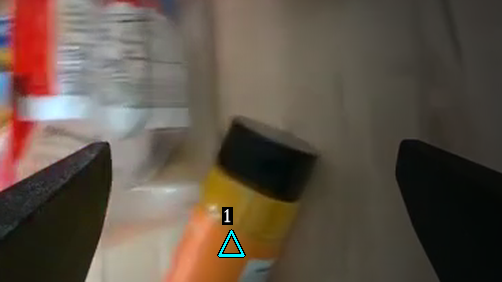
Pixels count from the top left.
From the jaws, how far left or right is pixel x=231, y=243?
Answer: Best guess: 0.3 centimeters to the left.
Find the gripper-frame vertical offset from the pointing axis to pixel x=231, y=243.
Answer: Offset is 7.7 centimeters down.
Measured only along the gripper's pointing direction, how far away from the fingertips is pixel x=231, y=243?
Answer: 6.1 centimeters forward.
